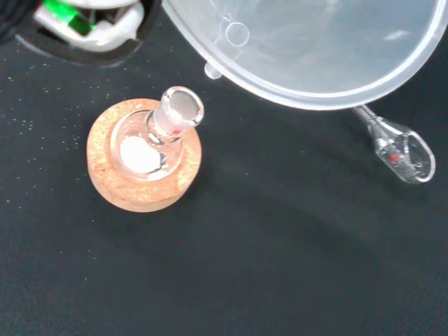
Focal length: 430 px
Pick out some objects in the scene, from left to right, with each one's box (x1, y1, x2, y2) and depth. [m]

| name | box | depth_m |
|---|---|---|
| round cork ring | [87, 99, 202, 213] | 0.283 |
| clear glass flask | [111, 87, 204, 181] | 0.284 |
| white powder | [120, 136, 161, 174] | 0.283 |
| clear glass flask | [353, 105, 436, 184] | 0.391 |

